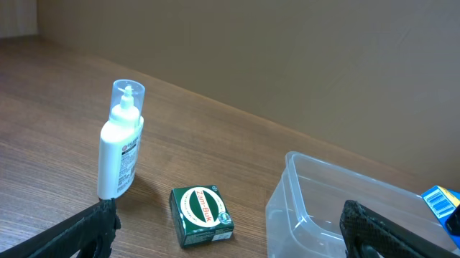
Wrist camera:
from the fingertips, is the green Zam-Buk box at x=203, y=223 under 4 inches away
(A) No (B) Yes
A
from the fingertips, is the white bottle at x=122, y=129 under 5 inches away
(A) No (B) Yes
A
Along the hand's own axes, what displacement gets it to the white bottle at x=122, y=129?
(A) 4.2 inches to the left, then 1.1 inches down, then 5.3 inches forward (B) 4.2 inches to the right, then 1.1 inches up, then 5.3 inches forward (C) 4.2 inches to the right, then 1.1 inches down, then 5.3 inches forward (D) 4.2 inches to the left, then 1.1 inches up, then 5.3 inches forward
A
